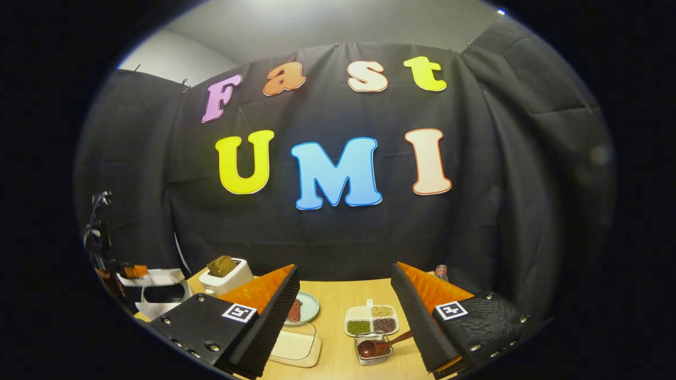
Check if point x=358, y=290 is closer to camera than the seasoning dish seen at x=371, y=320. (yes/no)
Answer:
no
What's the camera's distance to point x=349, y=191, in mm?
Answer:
About 728 mm.
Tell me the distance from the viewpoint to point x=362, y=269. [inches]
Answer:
Depth: 28.5 in.
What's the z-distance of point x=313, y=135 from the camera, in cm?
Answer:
Roughly 73.6 cm.
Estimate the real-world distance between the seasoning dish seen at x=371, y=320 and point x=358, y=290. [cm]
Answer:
That's roughly 18.8 cm.
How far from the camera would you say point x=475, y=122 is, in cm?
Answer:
Point x=475, y=122 sits about 63.7 cm away.
